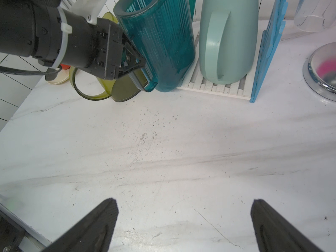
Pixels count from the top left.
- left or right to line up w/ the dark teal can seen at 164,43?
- left
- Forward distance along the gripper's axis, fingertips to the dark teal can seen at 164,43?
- 26.6 cm
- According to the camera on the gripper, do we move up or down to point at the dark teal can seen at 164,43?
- up
